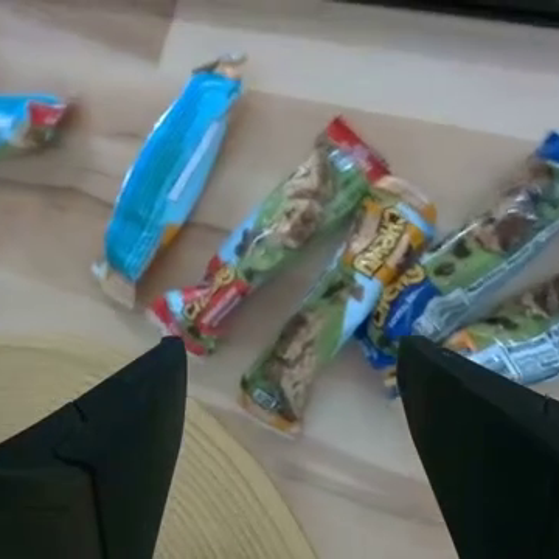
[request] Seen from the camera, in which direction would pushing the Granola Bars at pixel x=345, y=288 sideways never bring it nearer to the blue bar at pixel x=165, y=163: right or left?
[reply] Right
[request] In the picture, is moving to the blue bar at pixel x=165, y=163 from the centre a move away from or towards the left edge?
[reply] Towards
